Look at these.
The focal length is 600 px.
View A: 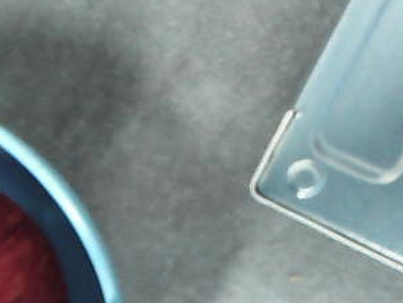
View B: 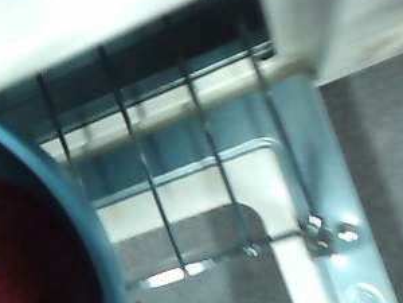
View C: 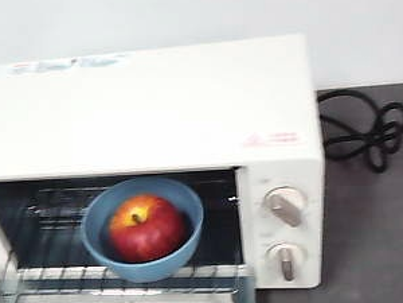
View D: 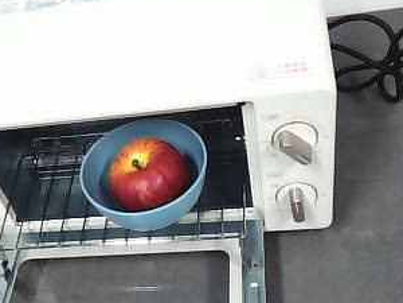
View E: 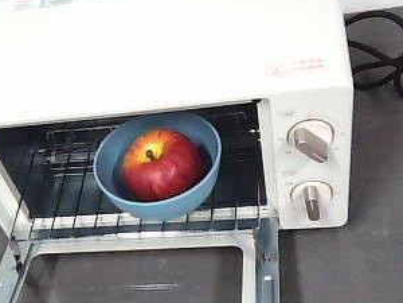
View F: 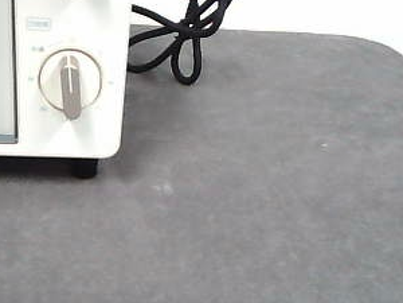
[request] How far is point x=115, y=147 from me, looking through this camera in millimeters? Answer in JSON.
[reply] {"value_mm": 384}
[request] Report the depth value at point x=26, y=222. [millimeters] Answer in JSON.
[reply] {"value_mm": 352}
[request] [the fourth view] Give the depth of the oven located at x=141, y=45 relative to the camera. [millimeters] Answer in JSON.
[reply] {"value_mm": 565}
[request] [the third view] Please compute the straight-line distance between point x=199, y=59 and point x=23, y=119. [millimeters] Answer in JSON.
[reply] {"value_mm": 196}
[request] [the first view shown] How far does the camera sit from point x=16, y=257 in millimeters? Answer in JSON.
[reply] {"value_mm": 131}
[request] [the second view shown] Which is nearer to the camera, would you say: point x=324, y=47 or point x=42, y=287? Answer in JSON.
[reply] {"value": "point x=42, y=287"}
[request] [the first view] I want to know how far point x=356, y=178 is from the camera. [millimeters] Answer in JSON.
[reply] {"value_mm": 132}
